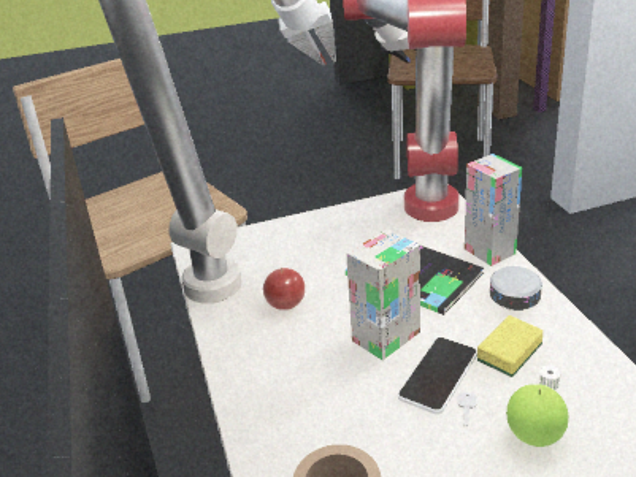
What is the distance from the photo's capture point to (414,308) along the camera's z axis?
1123 mm

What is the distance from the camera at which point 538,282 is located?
1.186m

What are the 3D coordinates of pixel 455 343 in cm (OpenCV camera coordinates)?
(21.4, 16.1, 112.2)

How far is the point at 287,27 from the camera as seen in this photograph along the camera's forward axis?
129.2 centimetres

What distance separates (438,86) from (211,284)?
0.524 metres

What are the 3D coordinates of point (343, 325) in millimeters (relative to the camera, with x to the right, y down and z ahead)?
(43, 141, 1191)

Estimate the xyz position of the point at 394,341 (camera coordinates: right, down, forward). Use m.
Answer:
(0.118, 0.157, 1.116)

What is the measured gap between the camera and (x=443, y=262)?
129.6 centimetres

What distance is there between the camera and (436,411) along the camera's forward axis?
3.322 feet

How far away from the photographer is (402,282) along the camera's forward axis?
107.3cm

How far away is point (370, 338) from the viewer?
1.113m

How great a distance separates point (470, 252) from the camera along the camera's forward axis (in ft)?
4.367

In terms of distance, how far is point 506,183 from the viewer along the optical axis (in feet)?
3.984
